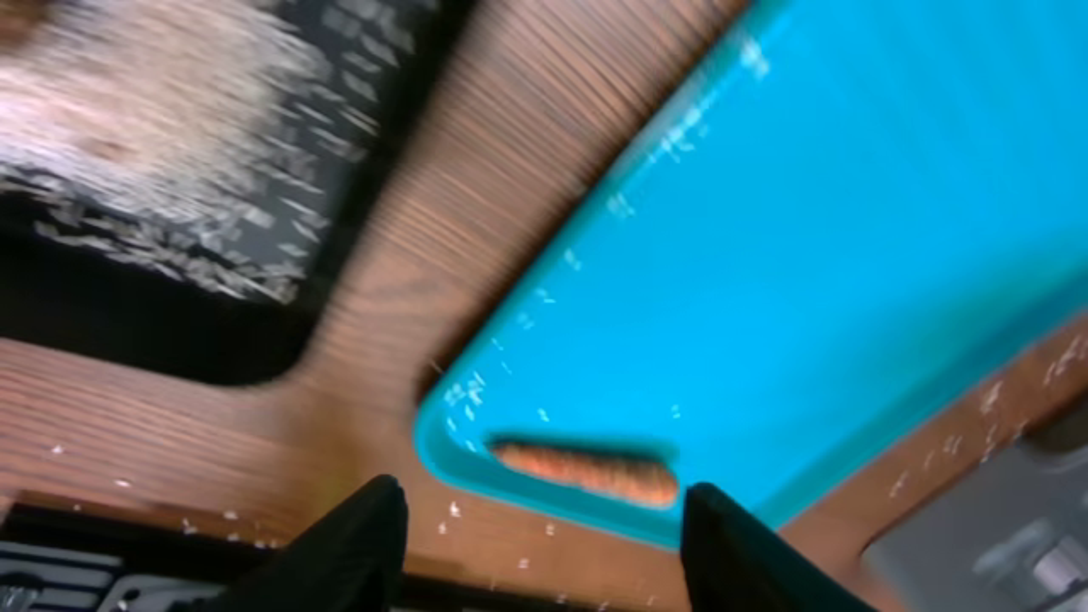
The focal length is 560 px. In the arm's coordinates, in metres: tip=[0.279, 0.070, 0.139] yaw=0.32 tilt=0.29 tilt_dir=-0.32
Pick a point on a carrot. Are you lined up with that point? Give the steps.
Carrot: at (589, 471)
Spot straight below the gripper: (457, 175)
Gap right in the image: about 0.058 m
Gap up in the image: about -0.173 m
Image right, in the arm's axes = (cos(yaw), sin(yaw)) = (cos(0.32), sin(0.32)) = (0.949, 0.315)
Image up, in the arm's axes = (-sin(yaw), cos(yaw)) = (-0.315, 0.949)
Move = gap right * image right + gap up * image up = 0.058 * (0.949, 0.315) + (-0.173) * (-0.315, 0.949) = (0.110, -0.146) m
New position = tip + move = (0.279, 0.070) + (0.110, -0.146) = (0.389, -0.076) m
Distance to move = sqrt(0.110^2 + (-0.146)^2) = 0.183 m
Lined up (within 0.02 m)? 0.183 >= 0.02, so no
